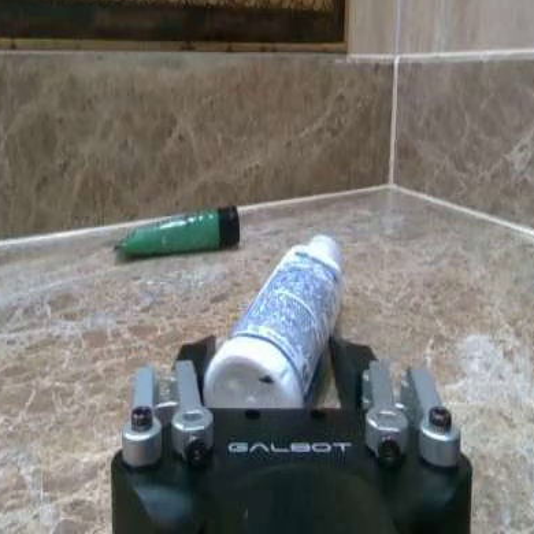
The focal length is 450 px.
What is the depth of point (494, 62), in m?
0.428
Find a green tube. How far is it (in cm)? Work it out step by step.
Location: (177, 236)
Edge pixels: (117, 242), (238, 226)
Apparent size = sqrt((238 - 117)**2 + (242 - 226)**2) = 122 px
Actual size ~ 9.8 cm
Distance from the camera = focal length * actual size / apparent size = 450 * 9.8 / 122 = 36.1 cm
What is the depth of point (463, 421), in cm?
19.3
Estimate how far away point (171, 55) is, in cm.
43.1
